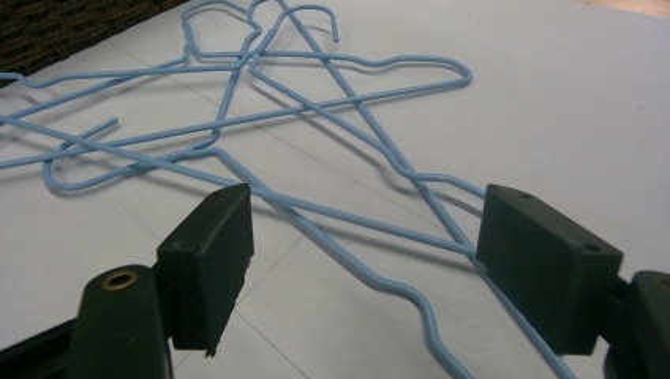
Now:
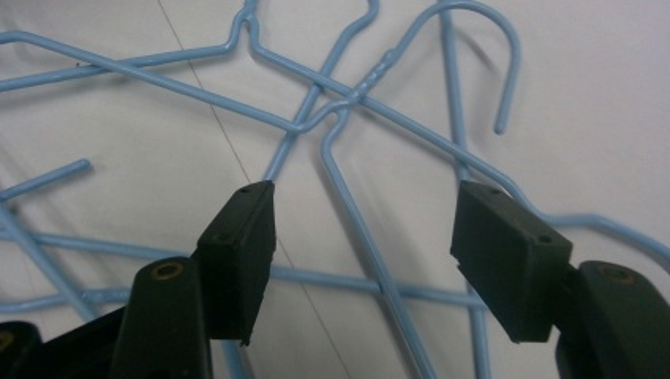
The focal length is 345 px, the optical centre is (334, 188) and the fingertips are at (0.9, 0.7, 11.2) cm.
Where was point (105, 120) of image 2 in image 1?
[120, 106]
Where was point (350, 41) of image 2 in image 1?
[251, 41]
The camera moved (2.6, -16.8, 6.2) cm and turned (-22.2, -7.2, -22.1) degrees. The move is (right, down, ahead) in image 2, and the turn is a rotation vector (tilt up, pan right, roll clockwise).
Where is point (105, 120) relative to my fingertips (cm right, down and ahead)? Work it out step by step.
In image 1: (120, 106)
Lens distortion: small
Without the rotation = (120, 106) rotated by (22.2, 7.2, 22.1) degrees = (214, -130)
Shift in y = -130 - 120 = -250 px
Pixels from centre = -130 - 188 = -318 px
Depth = (focal length * move down - pixels from centre * move ahead) / shift = (345 * (-16.8) - (-318) * 6.2) / (-250) = (-5796 - (-1971.6)) / (-250) = -3824.4 / (-250) = 15.3 cm
Right of the camera ≈ -10.3 cm
Down from the camera ≈ -3.1 cm
Offset = (right, down, depth) - fingertips = (-10.3, -3.1, 15.3) - (0.9, 0.7, 11.2) = (-11.2, -3.8, 4.1) cm
Would closing now pinch that exact spot? no
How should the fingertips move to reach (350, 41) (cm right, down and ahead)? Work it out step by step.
In image 1: (251, 41)
Lens distortion: small
Without the rotation = (251, 41) rotated by (22.2, 7.2, 22.1) degrees = (387, -174)
Shift in y = -174 - 41 = -215 px
Pixels from centre = -174 - 188 = -362 px
Depth = (focal length * move down - pixels from centre * move ahead) / shift = (345 * (-16.8) - (-362) * 6.2) / (-215) = (-5796 - (-2244.4)) / (-215) = -3551.6 / (-215) = 16.5 cm
Right of the camera = (x - centre x) * depth / focal length = (350 - 334) * 16.5 / 345 = 0.8 cm
Down from the camera = (y - centre y) * depth / focal length = (41 - 188) * 16.5 / 345 = -7.0 cm
Offset = (right, down, depth) - fingertips = (0.8, -7.0, 16.5) - (0.9, 0.7, 11.2) = (-0.1, -7.7, 5.3) cm
Would closing now pinch that exact spot? no
